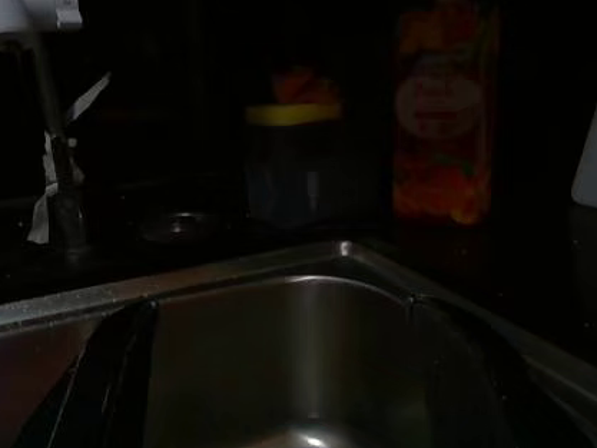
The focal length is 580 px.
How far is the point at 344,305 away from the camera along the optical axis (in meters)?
0.53

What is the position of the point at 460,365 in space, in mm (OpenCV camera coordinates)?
(24, 22, 91)

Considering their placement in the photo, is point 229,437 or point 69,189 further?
point 229,437

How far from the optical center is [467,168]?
54.8cm

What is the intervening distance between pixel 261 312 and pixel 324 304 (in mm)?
59

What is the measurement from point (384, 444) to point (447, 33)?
363mm

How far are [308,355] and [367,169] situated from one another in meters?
0.20

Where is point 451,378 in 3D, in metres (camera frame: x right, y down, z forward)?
(0.024, 0.024, 0.093)

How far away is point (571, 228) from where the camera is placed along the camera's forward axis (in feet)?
1.81

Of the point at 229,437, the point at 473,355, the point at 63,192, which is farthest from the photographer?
the point at 229,437

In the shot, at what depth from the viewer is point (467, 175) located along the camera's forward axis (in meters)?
0.55

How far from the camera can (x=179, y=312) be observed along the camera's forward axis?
0.51 metres

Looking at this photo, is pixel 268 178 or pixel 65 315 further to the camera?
pixel 268 178

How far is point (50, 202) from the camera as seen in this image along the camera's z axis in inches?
18.98

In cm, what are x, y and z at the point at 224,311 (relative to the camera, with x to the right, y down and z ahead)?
(-6.8, 7.9, 52.3)

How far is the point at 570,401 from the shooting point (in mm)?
348

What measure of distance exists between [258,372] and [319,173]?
8.03 inches

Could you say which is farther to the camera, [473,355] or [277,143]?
[277,143]

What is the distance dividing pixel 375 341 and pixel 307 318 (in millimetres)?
73

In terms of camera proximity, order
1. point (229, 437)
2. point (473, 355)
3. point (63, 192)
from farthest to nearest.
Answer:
point (229, 437)
point (63, 192)
point (473, 355)

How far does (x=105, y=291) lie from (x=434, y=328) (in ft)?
1.46

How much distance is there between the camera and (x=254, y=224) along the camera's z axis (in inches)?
23.71

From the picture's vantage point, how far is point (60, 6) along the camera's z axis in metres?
0.33
